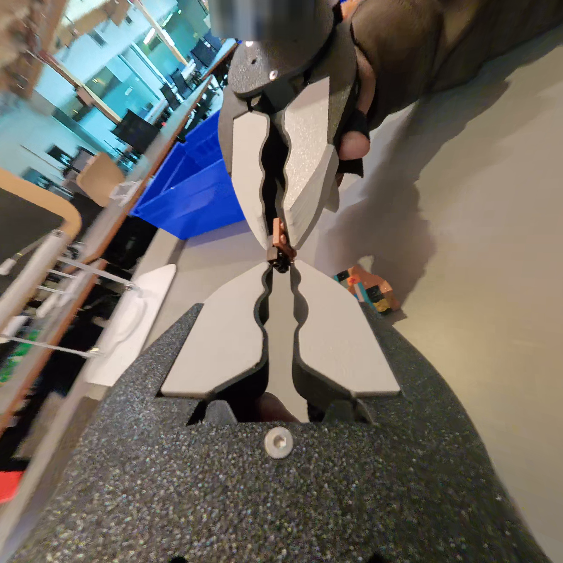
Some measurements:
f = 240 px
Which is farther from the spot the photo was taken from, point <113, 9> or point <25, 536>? Point <113, 9>
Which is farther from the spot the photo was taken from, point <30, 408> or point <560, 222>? Point <30, 408>
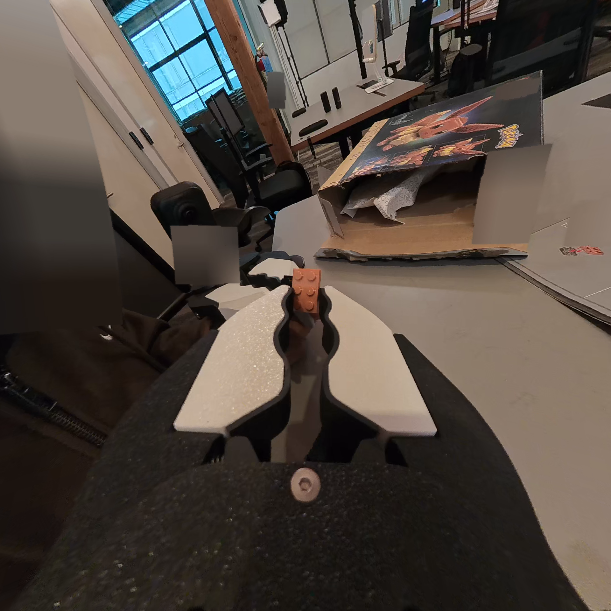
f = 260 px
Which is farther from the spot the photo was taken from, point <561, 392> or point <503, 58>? Point <503, 58>
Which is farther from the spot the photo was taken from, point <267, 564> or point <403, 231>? Point <403, 231>
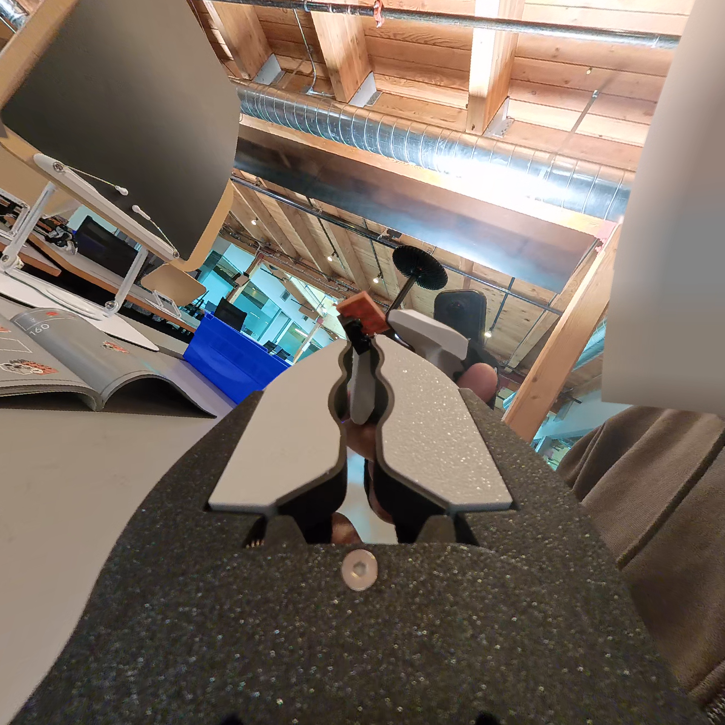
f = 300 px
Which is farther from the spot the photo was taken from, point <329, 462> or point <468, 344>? Point <468, 344>
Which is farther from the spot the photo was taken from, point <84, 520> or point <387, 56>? Point <387, 56>
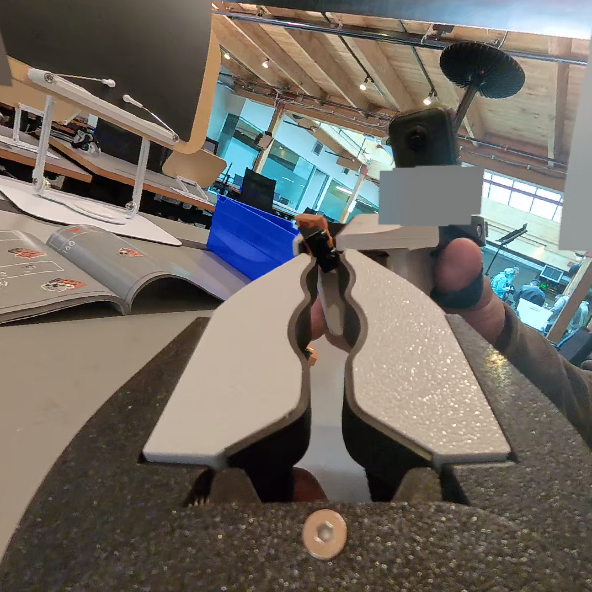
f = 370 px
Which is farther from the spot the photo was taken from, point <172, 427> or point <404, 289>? Point <404, 289>
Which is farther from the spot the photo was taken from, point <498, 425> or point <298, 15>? Point <298, 15>
